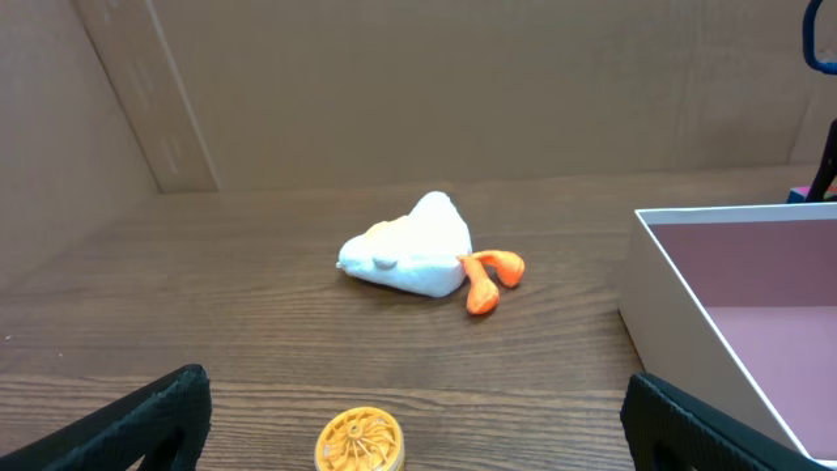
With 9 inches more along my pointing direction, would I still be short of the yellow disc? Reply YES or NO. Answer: NO
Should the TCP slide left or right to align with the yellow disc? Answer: left
